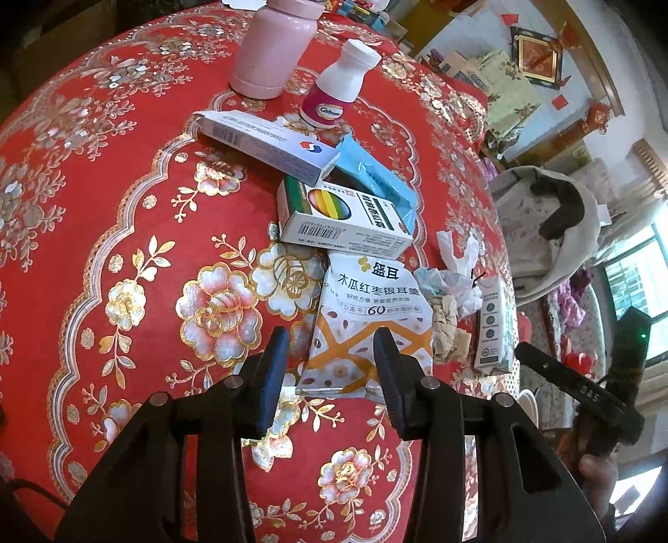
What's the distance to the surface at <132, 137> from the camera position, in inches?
5.9 in.

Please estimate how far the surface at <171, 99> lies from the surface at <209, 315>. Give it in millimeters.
224 mm.

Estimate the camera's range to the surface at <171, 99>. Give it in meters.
0.179 m.

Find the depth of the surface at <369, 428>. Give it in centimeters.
16.9 cm.

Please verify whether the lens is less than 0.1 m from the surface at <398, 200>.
No.

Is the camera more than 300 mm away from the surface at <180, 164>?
No.

